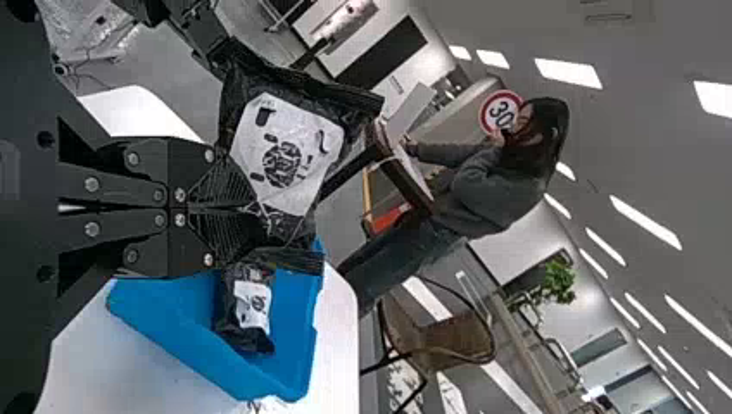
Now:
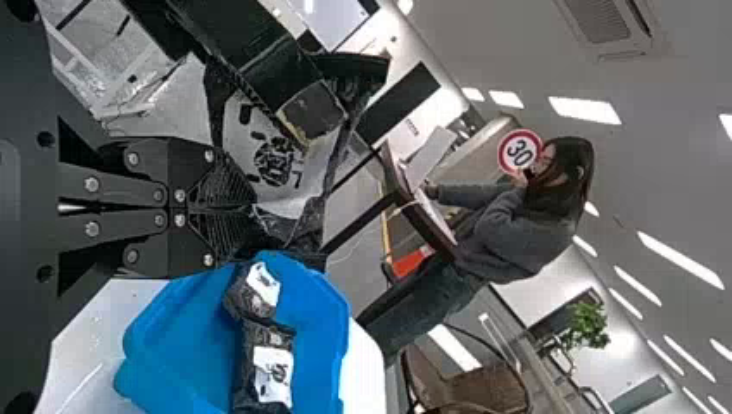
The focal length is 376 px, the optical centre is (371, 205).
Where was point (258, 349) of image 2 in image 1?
[238, 283]
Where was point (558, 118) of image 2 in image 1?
[542, 80]
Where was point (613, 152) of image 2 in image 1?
[593, 117]
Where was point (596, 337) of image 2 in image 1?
[563, 294]
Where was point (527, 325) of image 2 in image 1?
[501, 283]
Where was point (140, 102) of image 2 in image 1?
[110, 47]
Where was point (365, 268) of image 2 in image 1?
[344, 221]
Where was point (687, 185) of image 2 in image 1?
[659, 151]
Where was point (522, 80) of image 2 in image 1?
[512, 39]
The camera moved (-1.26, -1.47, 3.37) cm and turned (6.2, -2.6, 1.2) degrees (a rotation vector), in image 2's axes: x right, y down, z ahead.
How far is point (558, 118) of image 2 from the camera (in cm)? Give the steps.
Same point in image 1: (542, 80)
Lens distortion: small
Corrected for the turn = (542, 80) rotated by (-6.2, 2.6, -1.2) degrees = (555, 118)
Shift in x = 555 - 558 = -3 px, too small to triangulate
Depth by eye ≈ 454.7 cm
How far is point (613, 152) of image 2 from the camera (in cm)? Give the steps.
Same point in image 1: (593, 117)
Lens distortion: small
Corrected for the turn = (593, 117) rotated by (-6.2, 2.6, -1.2) degrees = (610, 152)
Shift in x = 610 - 613 = -3 px, too small to triangulate
Depth by eye ≈ 398.9 cm
